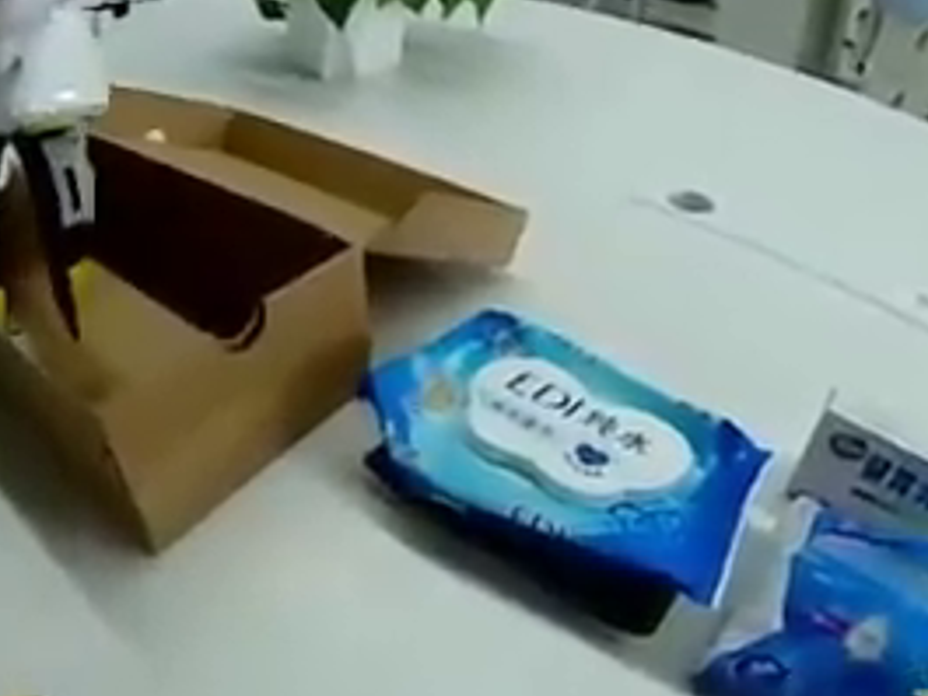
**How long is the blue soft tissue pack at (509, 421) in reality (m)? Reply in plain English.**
Taking its longest dimension, the blue soft tissue pack at (509, 421) measures about 0.173 m.

